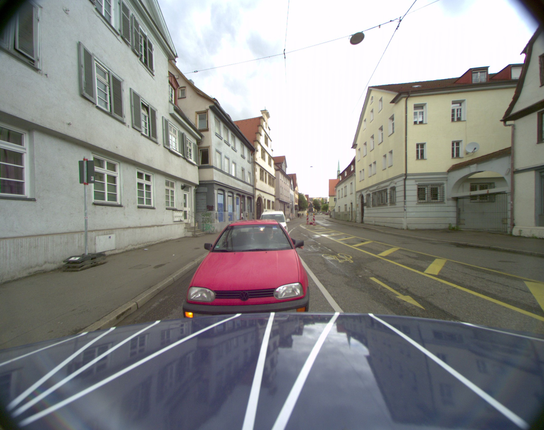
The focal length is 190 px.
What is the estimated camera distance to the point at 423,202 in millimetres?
15657

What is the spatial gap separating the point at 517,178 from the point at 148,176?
19.1m

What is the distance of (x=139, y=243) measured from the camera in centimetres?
802

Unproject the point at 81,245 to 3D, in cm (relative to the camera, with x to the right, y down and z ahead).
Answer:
(-564, 84, 562)

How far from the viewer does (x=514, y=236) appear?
10427mm

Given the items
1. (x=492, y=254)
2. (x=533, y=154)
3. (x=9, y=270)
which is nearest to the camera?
(x=9, y=270)

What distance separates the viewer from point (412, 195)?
50.9 ft

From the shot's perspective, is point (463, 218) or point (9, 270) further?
point (463, 218)

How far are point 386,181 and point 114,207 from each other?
20383 millimetres

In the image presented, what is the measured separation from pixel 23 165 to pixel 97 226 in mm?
2330

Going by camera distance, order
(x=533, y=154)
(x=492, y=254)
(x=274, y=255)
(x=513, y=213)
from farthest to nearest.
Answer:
(x=513, y=213) > (x=533, y=154) > (x=492, y=254) > (x=274, y=255)

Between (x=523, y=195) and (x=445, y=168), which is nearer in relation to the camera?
(x=523, y=195)

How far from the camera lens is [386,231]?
53.0 ft

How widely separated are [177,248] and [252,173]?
16316 millimetres

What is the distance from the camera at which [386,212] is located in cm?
1846

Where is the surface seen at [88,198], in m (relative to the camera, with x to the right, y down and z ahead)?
(-5.75, -0.58, 5.95)

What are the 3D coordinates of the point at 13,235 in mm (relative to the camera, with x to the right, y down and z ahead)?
(-5781, 411, 4255)

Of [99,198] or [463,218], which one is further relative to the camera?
[463,218]

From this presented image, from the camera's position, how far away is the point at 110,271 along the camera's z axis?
540cm

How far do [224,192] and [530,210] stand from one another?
18.5 metres

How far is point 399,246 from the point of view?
364 inches

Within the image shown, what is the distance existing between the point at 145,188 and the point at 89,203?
3.04 metres

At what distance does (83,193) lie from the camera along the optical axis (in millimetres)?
5817
